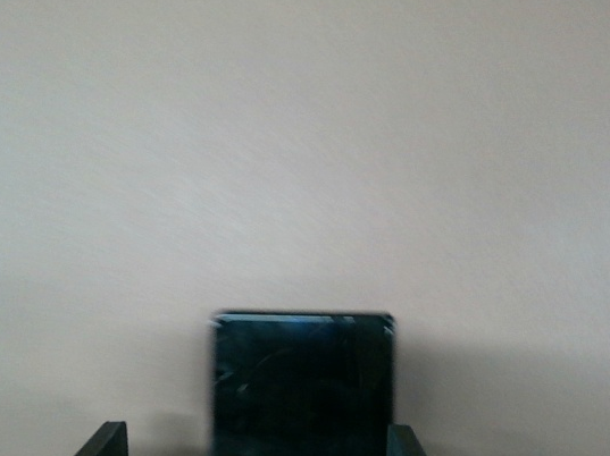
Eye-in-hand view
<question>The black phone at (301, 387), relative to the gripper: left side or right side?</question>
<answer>Right</answer>
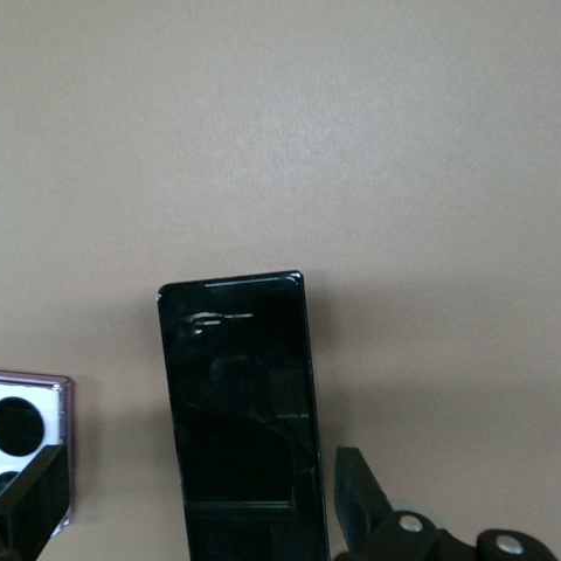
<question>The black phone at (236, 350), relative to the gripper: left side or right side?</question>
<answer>Right</answer>
